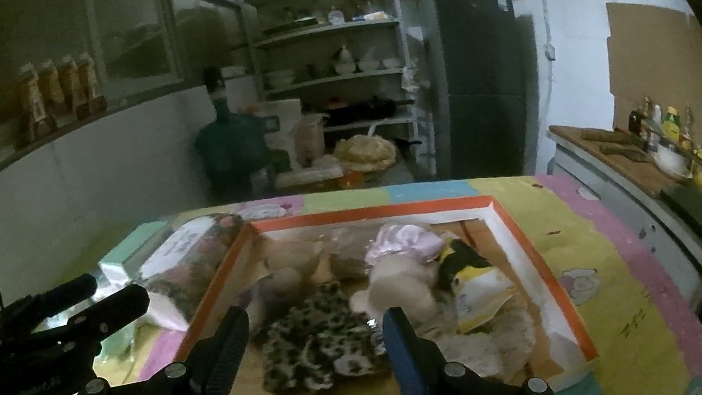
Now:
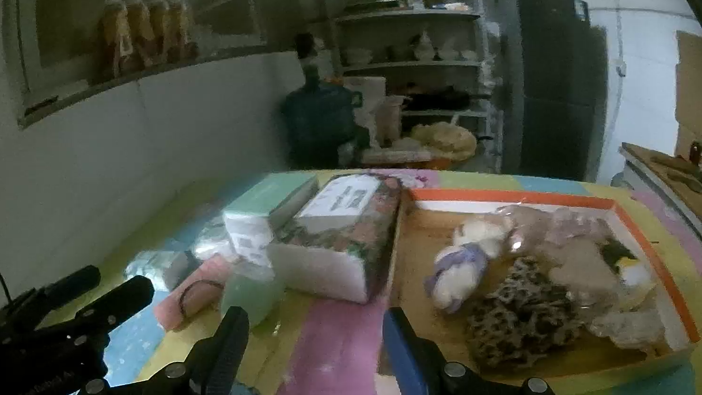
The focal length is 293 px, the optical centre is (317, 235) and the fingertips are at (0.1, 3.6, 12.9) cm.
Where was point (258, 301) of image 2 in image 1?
[122, 336]
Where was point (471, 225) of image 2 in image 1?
[276, 256]
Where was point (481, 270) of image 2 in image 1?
[267, 303]
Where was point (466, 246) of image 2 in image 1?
[260, 280]
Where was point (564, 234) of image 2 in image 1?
[379, 253]
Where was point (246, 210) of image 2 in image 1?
[111, 260]
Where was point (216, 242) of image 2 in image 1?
[104, 287]
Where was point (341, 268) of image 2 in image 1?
[162, 306]
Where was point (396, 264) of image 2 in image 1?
[206, 299]
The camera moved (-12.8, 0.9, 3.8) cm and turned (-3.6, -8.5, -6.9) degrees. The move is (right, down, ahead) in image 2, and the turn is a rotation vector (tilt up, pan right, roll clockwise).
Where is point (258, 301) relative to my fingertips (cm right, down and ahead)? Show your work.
In image 1: (122, 336)
Lens distortion: too large to triangulate
Depth by eye ≈ 22.2 cm
Right of the camera ≈ -4.6 cm
Down from the camera ≈ 5.1 cm
From the fingertips = (right, down, depth) − fingertips = (-4.6, 5.1, 22.2) − (0.1, 3.6, 12.9) = (-4.7, 1.5, 9.3) cm
Is that point where the fingertips would close? no
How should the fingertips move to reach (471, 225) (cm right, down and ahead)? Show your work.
In image 1: (276, 256)
Lens distortion: too large to triangulate
Depth by eye ≈ 22.1 cm
Right of the camera ≈ 12.9 cm
Down from the camera ≈ -0.9 cm
From the fingertips = (right, down, depth) − fingertips = (12.9, -0.9, 22.1) − (0.1, 3.6, 12.9) = (12.8, -4.5, 9.2) cm
Is that point where the fingertips would close? no
